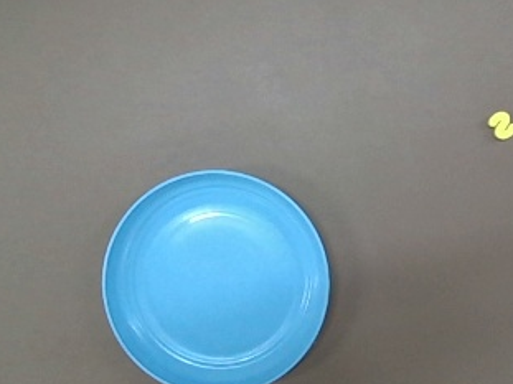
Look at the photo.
Prompt: Let's figure out how wide the blue plate is.
Response: 0.198 meters

Prompt: please estimate depth for the blue plate
Response: 0.571 meters

